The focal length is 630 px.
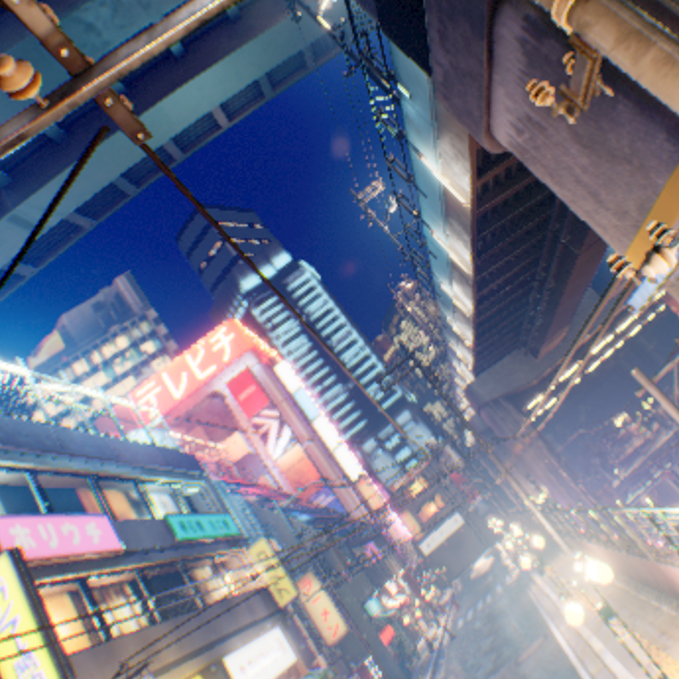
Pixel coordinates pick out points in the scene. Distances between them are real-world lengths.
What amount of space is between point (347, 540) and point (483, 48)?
34999 mm

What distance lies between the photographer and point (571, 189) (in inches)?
329

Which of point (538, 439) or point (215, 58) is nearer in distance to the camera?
point (215, 58)

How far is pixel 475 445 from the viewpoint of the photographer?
7092 centimetres

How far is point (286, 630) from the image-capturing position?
24743 millimetres

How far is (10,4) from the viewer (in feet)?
7.31

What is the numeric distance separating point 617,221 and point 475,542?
255 ft

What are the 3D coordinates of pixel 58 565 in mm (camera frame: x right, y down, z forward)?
(-6033, 4737, 15378)

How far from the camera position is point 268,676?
21446mm

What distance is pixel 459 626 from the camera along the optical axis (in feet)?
126

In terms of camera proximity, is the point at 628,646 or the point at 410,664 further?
the point at 410,664

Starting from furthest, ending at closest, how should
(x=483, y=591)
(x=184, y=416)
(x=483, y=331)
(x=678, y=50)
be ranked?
(x=184, y=416) > (x=483, y=591) > (x=483, y=331) > (x=678, y=50)

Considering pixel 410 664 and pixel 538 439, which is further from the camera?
pixel 410 664

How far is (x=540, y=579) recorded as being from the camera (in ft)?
95.6

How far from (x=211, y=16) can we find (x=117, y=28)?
21900mm

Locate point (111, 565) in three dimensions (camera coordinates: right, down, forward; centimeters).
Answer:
(-551, 537, 1727)

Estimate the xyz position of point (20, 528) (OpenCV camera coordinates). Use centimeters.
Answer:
(-660, 378, 1475)

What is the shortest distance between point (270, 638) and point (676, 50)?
79.3 ft

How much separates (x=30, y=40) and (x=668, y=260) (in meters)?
22.7

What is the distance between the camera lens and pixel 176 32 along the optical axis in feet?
8.51

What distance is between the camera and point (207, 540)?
77.8 feet

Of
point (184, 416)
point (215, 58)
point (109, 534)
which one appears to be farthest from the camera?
point (184, 416)

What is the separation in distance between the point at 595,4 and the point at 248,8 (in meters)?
26.9
